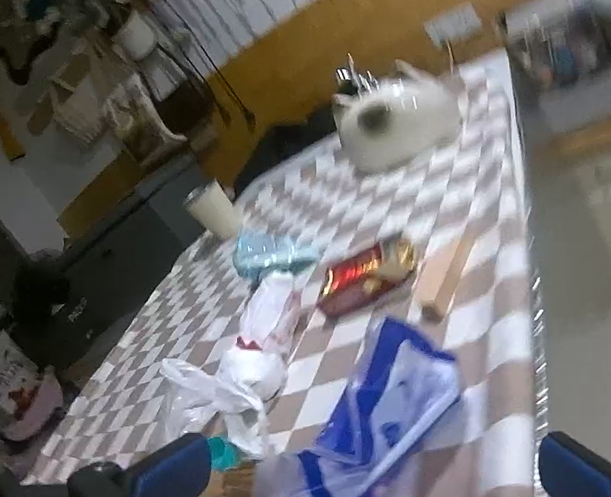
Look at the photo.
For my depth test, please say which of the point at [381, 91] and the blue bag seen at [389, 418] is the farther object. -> point at [381, 91]
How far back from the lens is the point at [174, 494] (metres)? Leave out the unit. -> 0.103
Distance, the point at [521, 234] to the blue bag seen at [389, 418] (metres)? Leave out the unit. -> 0.188
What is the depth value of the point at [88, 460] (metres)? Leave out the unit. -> 0.542
